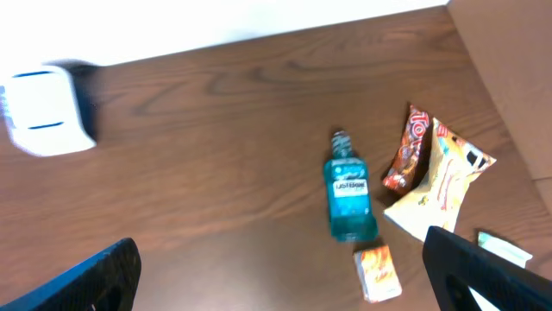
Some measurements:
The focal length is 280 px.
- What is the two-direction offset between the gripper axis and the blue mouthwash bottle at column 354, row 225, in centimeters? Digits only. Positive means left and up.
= (-13.0, -22.4)
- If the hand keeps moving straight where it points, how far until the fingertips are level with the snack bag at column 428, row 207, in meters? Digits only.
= 0.292
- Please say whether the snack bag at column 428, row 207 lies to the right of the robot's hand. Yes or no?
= Yes.
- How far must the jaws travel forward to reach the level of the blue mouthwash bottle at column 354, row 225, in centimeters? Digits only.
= 29.7
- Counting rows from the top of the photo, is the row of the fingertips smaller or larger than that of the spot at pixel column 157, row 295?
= Smaller.
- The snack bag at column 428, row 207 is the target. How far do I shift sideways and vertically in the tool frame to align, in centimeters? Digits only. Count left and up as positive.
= (-24.1, -18.6)
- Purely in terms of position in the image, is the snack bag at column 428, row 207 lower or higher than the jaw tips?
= Higher.
